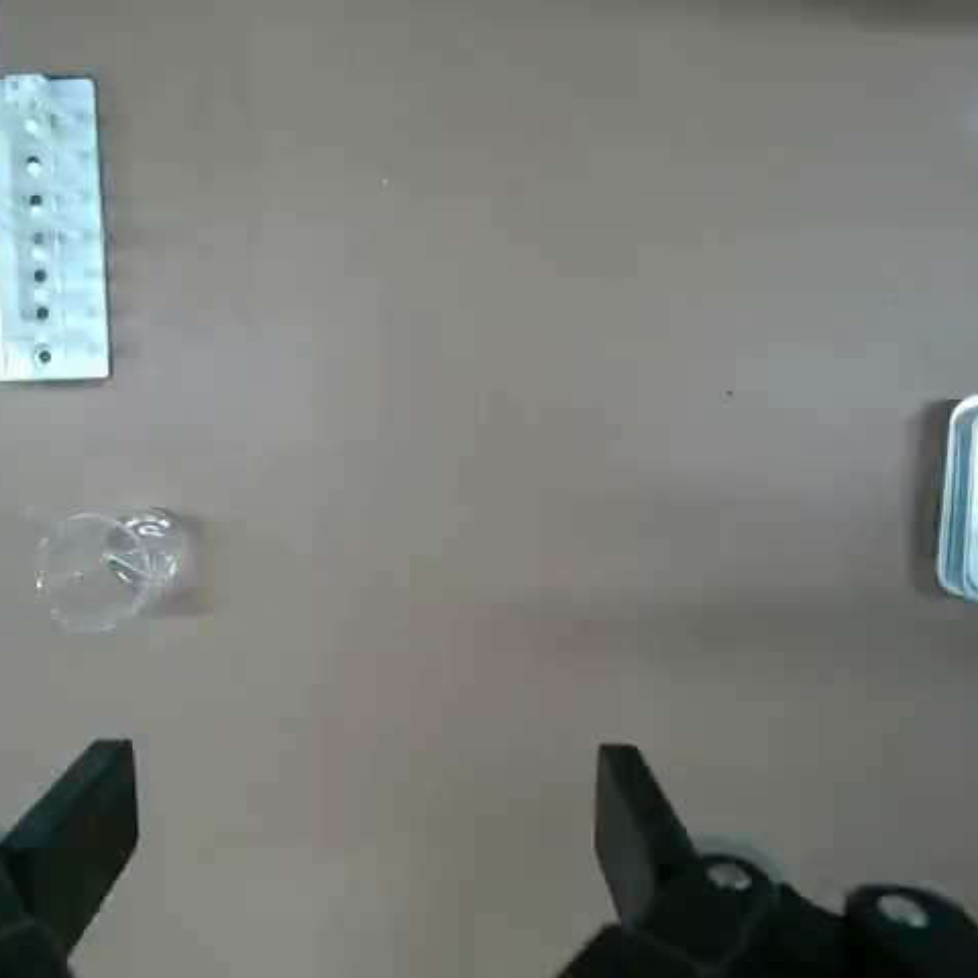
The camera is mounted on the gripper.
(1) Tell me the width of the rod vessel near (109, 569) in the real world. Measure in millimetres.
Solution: 87 mm
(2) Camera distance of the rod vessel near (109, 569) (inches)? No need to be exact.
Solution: 24 in
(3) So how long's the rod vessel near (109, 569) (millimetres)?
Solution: 123 mm
